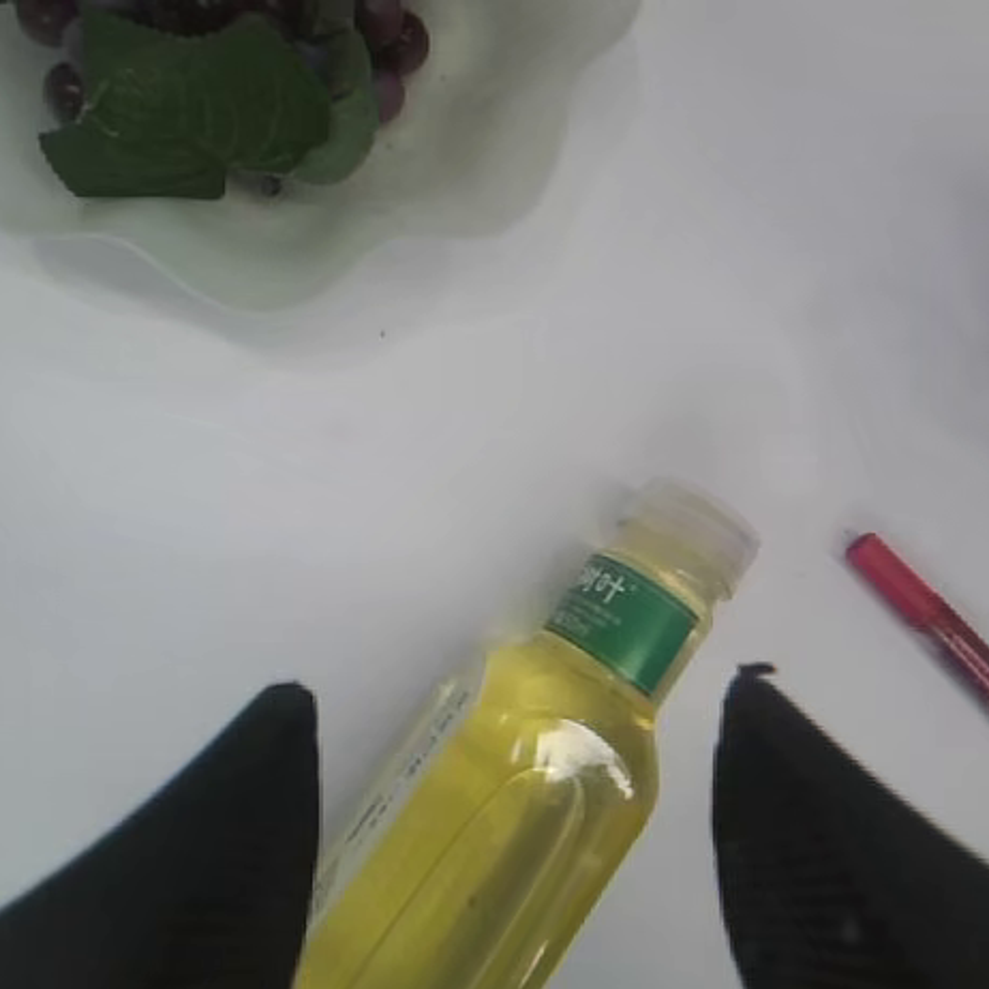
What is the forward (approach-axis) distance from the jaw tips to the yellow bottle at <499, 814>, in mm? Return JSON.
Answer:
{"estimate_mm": 128}
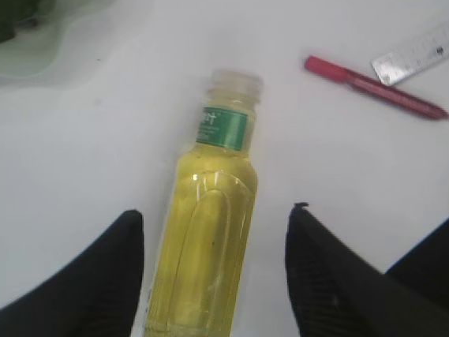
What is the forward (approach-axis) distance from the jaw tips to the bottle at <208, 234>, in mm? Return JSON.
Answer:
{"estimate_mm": 124}
